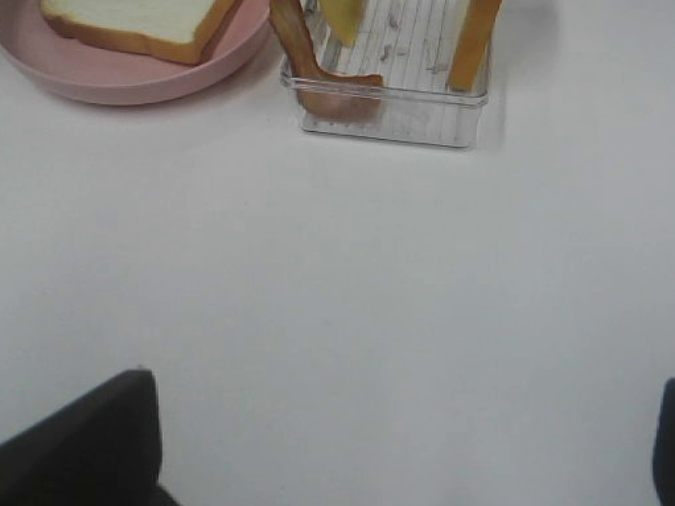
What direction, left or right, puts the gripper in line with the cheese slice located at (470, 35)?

Right.

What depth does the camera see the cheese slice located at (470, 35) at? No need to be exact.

Approx. 0.44m.

